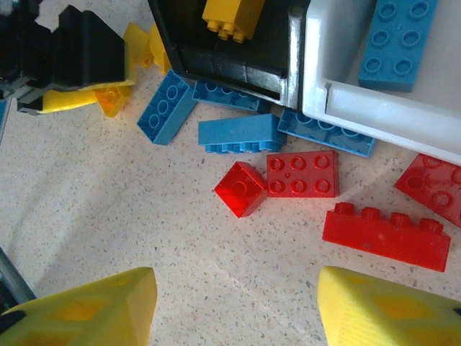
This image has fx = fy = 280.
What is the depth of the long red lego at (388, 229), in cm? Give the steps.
Real span: about 2.6 cm
Edges: (381, 256), (393, 213)
Span in pixels = sqrt((393 - 381)^2 + (256 - 213)^2) = 45 px
Distance = focal length * real span / span in pixels = 280 * 2.6 / 45 = 16.2 cm
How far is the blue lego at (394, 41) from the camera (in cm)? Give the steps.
Real span: about 3.1 cm
Edges: (369, 35), (422, 49)
Span in pixels = sqrt((422 - 369)^2 + (49 - 35)^2) = 55 px
Distance = focal length * real span / span in pixels = 280 * 3.1 / 55 = 15.8 cm
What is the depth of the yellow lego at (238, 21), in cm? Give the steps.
Real span: about 4.1 cm
Edges: (206, 21), (257, 21)
Span in pixels = 257 - 206 = 51 px
Distance = focal length * real span / span in pixels = 280 * 4.1 / 51 = 22.5 cm
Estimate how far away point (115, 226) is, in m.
0.320
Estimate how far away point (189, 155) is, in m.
0.270
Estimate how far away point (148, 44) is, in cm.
28.2
